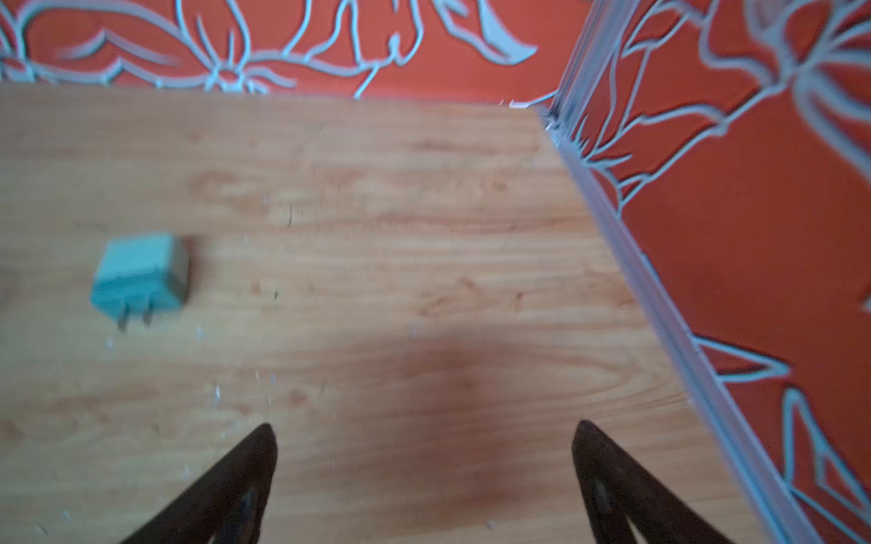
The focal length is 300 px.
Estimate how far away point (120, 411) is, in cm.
17.3
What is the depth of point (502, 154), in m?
0.35
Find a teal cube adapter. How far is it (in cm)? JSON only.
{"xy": [140, 278], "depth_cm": 19.2}
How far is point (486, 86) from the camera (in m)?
0.45
